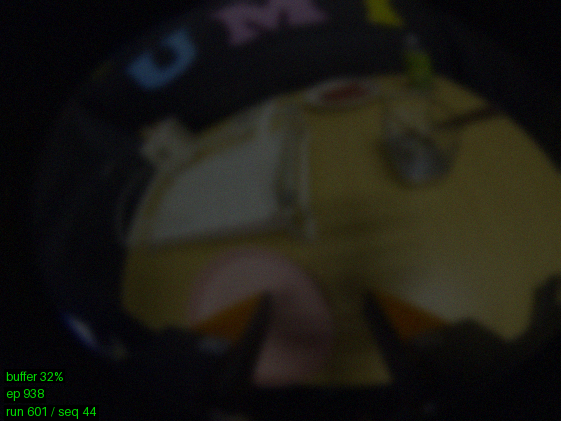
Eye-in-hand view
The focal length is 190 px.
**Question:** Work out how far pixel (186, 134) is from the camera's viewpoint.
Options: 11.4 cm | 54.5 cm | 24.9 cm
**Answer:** 54.5 cm

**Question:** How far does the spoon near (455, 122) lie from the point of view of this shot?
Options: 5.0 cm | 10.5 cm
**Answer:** 10.5 cm

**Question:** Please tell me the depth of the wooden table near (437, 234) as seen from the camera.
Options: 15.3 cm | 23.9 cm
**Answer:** 15.3 cm

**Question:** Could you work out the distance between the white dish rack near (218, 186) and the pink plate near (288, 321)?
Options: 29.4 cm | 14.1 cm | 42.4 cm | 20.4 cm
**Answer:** 29.4 cm

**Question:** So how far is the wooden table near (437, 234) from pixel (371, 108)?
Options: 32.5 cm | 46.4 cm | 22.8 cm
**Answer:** 32.5 cm

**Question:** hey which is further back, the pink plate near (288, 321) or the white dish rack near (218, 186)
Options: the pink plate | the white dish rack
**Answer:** the white dish rack

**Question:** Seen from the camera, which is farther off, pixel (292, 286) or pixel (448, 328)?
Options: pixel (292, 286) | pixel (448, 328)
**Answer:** pixel (292, 286)

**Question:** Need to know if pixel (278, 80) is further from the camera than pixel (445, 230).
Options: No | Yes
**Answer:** Yes

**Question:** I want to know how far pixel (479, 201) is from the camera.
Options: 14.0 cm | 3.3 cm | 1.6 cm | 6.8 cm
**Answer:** 14.0 cm

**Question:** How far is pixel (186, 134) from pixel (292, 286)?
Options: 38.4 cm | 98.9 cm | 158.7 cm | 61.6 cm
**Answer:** 61.6 cm

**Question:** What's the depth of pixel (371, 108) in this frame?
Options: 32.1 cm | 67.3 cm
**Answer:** 32.1 cm

